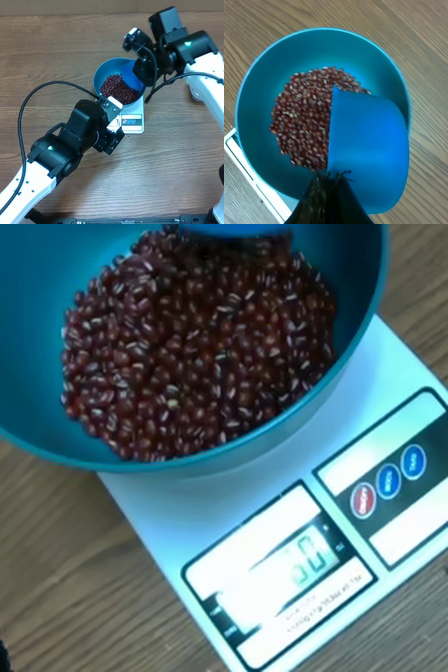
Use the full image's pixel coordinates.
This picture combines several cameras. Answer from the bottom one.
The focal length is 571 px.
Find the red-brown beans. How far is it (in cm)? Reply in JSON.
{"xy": [196, 339], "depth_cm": 23.9}
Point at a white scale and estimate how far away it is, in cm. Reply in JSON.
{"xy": [326, 548], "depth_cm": 25.0}
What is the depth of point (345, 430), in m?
0.262
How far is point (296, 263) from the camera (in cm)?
25.3
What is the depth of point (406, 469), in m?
0.256
